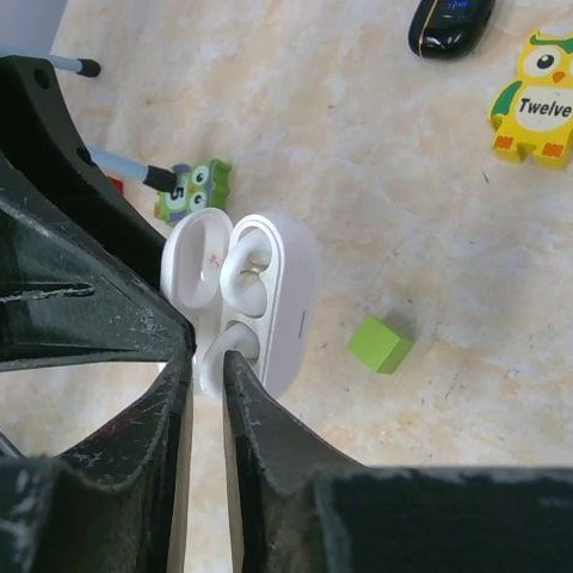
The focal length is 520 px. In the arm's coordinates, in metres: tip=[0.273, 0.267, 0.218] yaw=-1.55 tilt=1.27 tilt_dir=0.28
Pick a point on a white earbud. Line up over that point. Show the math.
White earbud: at (245, 293)
Going straight down, the gripper lands at: (430, 409)
Error right in the picture ≈ 0.008 m, ignoring height (the point only appears left of the landing spot because of the viewpoint)
Error up in the picture ≈ 0.021 m
Picture right, in the arm's axes = (cos(yaw), sin(yaw)) = (cos(-1.55), sin(-1.55)) = (0.021, -1.000)
Picture up, in the arm's axes = (-sin(yaw), cos(yaw)) = (1.000, 0.021)
Move = error right · picture right + error up · picture up = 0.008 · (0.021, -1.000) + 0.021 · (1.000, 0.021) = (0.021, -0.008) m
Target = tip + move = (0.273, 0.267) + (0.021, -0.008) = (0.294, 0.259) m
Distance to move = √(0.021² + (-0.008)²) = 0.022 m
Lined up before moving (within 0.02 m)? 0.022 ≥ 0.02, so no
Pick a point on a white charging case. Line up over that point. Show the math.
White charging case: at (202, 239)
Going straight down, the gripper lands at: (430, 409)
Error right in the picture ≈ -0.002 m
Error up in the picture ≈ 0.038 m
Picture right, in the arm's axes = (cos(yaw), sin(yaw)) = (cos(-1.55), sin(-1.55)) = (0.021, -1.000)
Picture up, in the arm's axes = (-sin(yaw), cos(yaw)) = (1.000, 0.021)
Move = error right · picture right + error up · picture up = -0.002 · (0.021, -1.000) + 0.038 · (1.000, 0.021) = (0.038, 0.003) m
Target = tip + move = (0.273, 0.267) + (0.038, 0.003) = (0.311, 0.270) m
Distance to move = √(0.038² + 0.003²) = 0.038 m
Lined up before moving (within 0.02 m)? 0.038 ≥ 0.02, so no
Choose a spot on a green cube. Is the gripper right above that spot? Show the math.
Green cube: at (379, 345)
Going straight down, the gripper lands at: (430, 409)
Error right in the picture ≈ -0.017 m
Error up in the picture ≈ 0.035 m
Picture right, in the arm's axes = (cos(yaw), sin(yaw)) = (cos(-1.55), sin(-1.55)) = (0.021, -1.000)
Picture up, in the arm's axes = (-sin(yaw), cos(yaw)) = (1.000, 0.021)
Move = error right · picture right + error up · picture up = -0.017 · (0.021, -1.000) + 0.035 · (1.000, 0.021) = (0.035, 0.018) m
Target = tip + move = (0.273, 0.267) + (0.035, 0.018) = (0.308, 0.285) m
Distance to move = √(0.035² + 0.018²) = 0.039 m
Lined up (within 0.02 m)? 0.039 ≥ 0.02, so no
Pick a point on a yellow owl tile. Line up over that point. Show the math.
Yellow owl tile: at (547, 114)
Going straight down, the gripper lands at: (430, 409)
Error right in the picture ≈ 0.088 m
Error up in the picture ≈ 0.148 m
Picture right, in the arm's axes = (cos(yaw), sin(yaw)) = (cos(-1.55), sin(-1.55)) = (0.021, -1.000)
Picture up, in the arm's axes = (-sin(yaw), cos(yaw)) = (1.000, 0.021)
Move = error right · picture right + error up · picture up = 0.088 · (0.021, -1.000) + 0.148 · (1.000, 0.021) = (0.150, -0.085) m
Target = tip + move = (0.273, 0.267) + (0.150, -0.085) = (0.423, 0.182) m
Distance to move = √(0.150² + (-0.085)²) = 0.172 m
Lined up before moving (within 0.02 m)? 0.172 ≥ 0.02, so no
